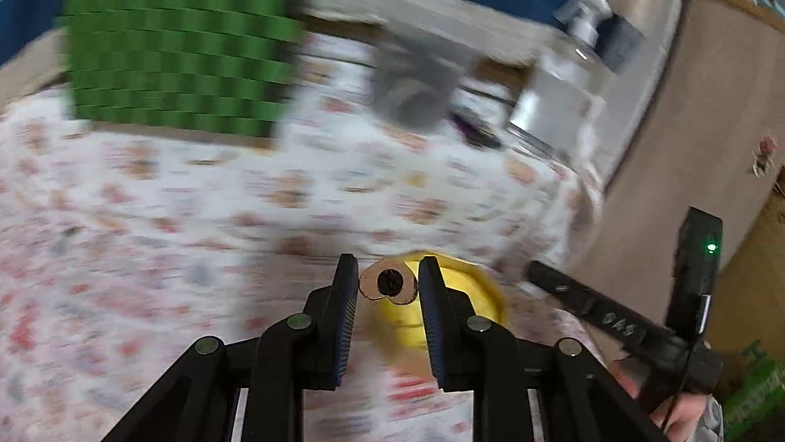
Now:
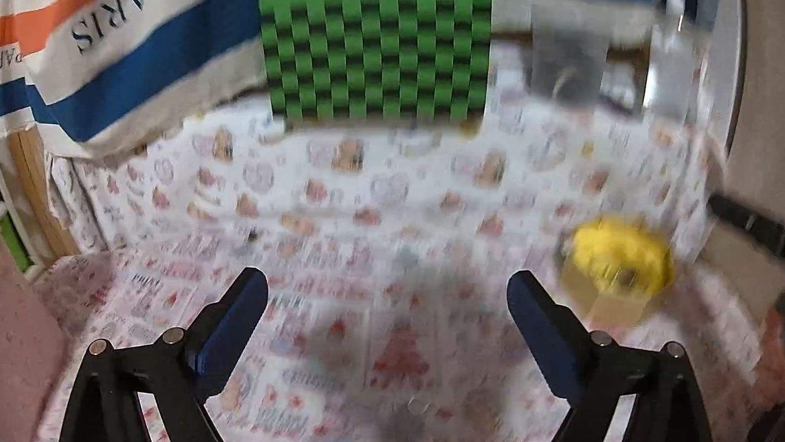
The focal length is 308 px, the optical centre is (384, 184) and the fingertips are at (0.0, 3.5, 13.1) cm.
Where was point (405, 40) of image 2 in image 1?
[189, 38]
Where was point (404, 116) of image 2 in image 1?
[186, 126]
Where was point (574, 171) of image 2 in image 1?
[399, 198]
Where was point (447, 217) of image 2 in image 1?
[245, 233]
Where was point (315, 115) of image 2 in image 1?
[101, 115]
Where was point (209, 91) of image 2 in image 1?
[33, 74]
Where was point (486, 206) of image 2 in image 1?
[286, 226]
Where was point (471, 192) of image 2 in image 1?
[268, 211]
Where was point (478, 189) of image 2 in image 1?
[277, 208]
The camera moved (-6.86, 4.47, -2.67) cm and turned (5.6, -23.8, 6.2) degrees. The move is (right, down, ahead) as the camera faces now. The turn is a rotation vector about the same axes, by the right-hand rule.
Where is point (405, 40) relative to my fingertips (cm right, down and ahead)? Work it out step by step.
Match in image 1: (189, 38)
Lens distortion: too large to triangulate
Depth by eye ≈ 20.3 cm
Right of the camera ≈ 1.5 cm
Down from the camera ≈ -10.3 cm
From the fingertips = (right, down, depth) - fingertips = (1.5, -10.3, 20.3) - (0.0, 3.5, 13.1) = (1.5, -13.8, 7.2) cm
Between the fingers? no
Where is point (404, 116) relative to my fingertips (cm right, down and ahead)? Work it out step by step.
Match in image 1: (186, 126)
Lens distortion: too large to triangulate
Depth by eye ≈ 23.6 cm
Right of the camera = (x - centre x) × depth / focal length = (404 - 384) × 23.6 / 308 = 1.5 cm
Down from the camera = (y - centre y) × depth / focal length = (116 - 184) × 23.6 / 308 = -5.2 cm
From the fingertips = (right, down, depth) - fingertips = (1.5, -5.2, 23.6) - (0.0, 3.5, 13.1) = (1.5, -8.7, 10.5) cm
Between the fingers? no
